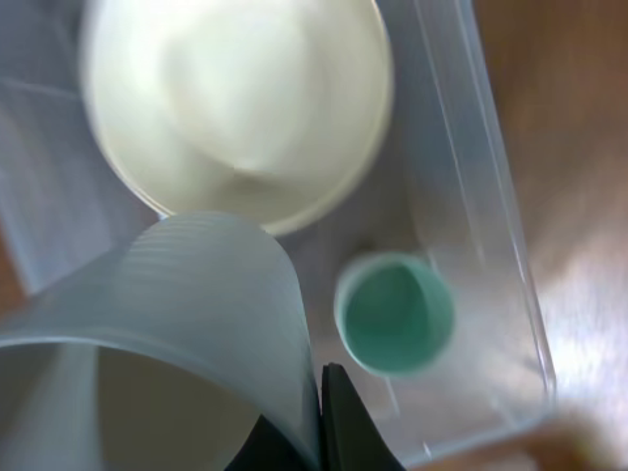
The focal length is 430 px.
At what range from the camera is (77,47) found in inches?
13.50

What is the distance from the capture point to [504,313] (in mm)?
391

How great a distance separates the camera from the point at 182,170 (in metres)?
0.331

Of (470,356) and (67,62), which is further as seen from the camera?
(470,356)

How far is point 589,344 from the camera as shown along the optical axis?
40.0 cm

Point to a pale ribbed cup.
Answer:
(136, 353)

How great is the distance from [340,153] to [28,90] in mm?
261

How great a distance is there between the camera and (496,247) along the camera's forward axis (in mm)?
383

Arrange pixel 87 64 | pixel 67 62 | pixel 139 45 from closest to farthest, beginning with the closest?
1. pixel 87 64
2. pixel 139 45
3. pixel 67 62

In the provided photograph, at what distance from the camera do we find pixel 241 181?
0.340 m

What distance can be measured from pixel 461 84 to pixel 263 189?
194mm

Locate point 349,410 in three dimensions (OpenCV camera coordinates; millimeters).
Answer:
(6, 29, 71)

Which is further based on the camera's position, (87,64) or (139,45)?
(139,45)

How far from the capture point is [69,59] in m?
0.344

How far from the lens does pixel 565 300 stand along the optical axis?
393 mm

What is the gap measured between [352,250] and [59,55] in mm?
289

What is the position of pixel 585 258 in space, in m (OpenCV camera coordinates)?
(0.253, 0.021, 0.390)

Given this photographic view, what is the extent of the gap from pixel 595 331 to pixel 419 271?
22.7cm
